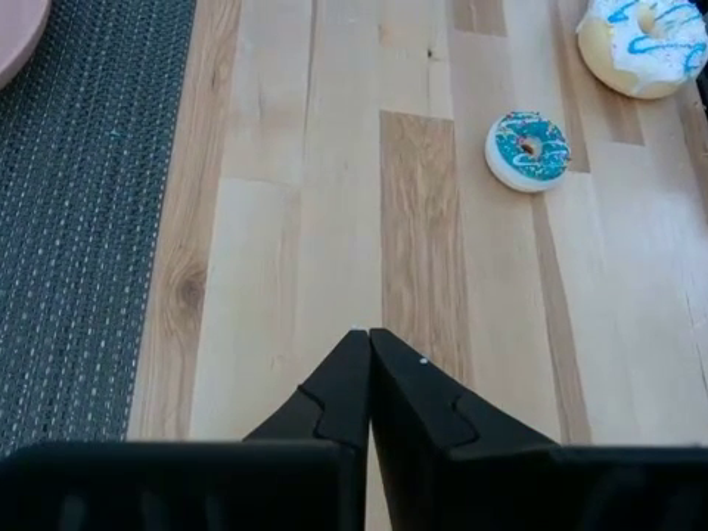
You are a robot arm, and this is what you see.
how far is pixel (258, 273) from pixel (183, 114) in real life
10.1 cm

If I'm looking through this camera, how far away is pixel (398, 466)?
7.7 cm

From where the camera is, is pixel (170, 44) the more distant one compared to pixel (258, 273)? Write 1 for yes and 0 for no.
1

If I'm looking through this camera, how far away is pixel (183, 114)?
25.7 cm

